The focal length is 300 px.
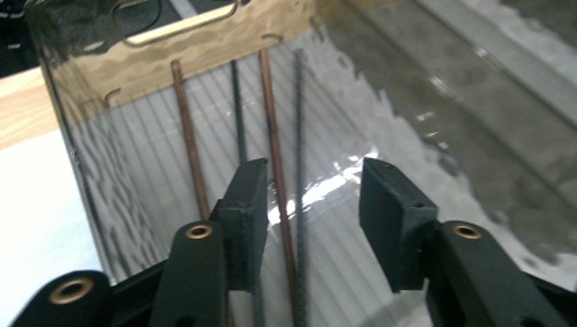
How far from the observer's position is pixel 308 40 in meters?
0.22

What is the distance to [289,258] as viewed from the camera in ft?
0.56

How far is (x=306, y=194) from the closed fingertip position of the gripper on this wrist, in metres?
0.07

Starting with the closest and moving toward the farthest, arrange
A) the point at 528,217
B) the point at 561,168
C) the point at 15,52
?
the point at 561,168 → the point at 528,217 → the point at 15,52

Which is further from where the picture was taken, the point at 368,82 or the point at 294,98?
the point at 294,98

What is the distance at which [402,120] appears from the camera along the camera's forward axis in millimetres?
169

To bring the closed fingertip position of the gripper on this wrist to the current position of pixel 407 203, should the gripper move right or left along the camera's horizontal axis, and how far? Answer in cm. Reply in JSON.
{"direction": "right", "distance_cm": 2.0}

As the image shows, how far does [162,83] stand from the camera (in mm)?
224

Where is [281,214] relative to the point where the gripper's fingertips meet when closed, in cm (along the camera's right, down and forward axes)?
(-1.4, 2.4, 6.8)

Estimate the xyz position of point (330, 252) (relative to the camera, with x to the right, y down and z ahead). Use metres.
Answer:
(0.024, 0.052, 0.172)

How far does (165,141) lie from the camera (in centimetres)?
20.3

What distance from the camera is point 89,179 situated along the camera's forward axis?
0.11 m

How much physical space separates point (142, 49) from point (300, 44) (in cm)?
11.5

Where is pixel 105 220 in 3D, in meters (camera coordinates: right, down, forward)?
(-0.066, 0.020, 0.106)

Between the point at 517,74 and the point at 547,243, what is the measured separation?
6.07 inches

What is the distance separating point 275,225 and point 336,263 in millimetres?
42

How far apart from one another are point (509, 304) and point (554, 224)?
14.5cm

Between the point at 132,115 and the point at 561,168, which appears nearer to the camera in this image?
the point at 561,168

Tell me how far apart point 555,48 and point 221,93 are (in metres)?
0.29

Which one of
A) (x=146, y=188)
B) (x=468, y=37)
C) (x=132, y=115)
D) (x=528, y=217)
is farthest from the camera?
(x=468, y=37)

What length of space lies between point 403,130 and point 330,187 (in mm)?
56

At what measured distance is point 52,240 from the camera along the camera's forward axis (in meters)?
0.17

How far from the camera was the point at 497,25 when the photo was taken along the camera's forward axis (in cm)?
27.1

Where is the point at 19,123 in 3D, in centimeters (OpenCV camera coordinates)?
(-20.6, -3.1, 22.4)

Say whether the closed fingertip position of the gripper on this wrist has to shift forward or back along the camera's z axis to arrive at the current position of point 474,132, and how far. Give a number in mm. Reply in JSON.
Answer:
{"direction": "forward", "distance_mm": 22}

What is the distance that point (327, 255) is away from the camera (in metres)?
0.17
